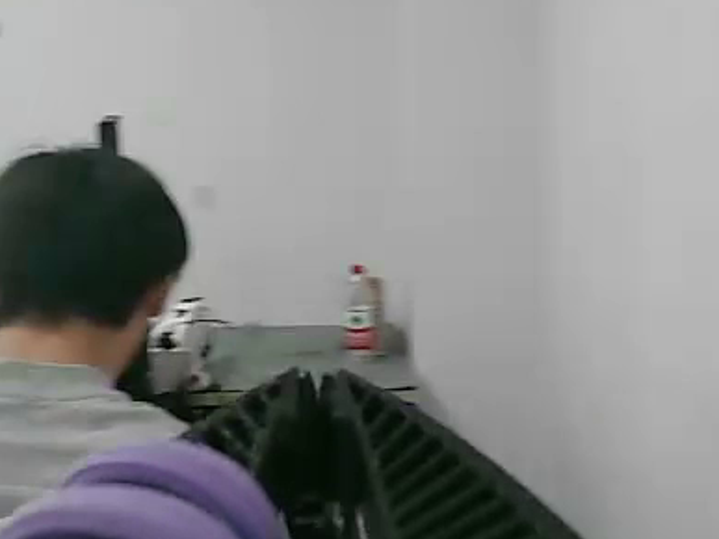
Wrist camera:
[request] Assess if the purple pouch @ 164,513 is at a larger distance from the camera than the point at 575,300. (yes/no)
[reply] No.
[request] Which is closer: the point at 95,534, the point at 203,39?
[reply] point at 95,534
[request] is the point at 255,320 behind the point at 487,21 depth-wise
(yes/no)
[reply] Yes.
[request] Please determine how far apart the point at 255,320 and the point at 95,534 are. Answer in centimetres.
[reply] 196
